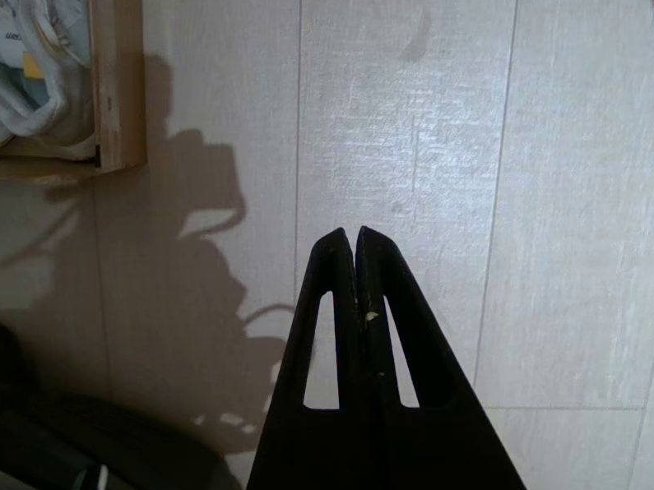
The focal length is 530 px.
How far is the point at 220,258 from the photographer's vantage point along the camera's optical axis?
561 mm

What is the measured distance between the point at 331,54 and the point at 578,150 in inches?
10.95

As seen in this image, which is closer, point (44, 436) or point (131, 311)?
point (44, 436)

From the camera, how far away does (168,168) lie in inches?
21.13

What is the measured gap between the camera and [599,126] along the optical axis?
0.57 meters

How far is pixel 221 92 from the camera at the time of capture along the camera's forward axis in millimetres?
525

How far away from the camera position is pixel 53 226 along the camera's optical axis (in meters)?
0.54

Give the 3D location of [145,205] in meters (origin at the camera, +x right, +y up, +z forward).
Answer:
(-0.189, 0.040, 0.543)

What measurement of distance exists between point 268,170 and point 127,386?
0.951ft

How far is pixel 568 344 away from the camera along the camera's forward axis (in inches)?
24.43

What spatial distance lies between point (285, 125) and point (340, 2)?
0.13 m

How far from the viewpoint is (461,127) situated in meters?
0.55

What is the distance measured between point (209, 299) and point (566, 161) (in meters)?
0.41

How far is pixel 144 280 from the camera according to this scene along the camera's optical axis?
56.0 centimetres

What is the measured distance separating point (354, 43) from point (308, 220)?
18.1cm

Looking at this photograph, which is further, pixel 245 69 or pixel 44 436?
pixel 245 69

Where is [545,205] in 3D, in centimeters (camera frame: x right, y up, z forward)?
(23.4, 4.3, 58.1)

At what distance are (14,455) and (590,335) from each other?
586 mm

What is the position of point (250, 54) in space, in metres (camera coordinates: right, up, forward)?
(-0.076, 0.185, 0.520)

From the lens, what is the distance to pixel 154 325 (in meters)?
0.57
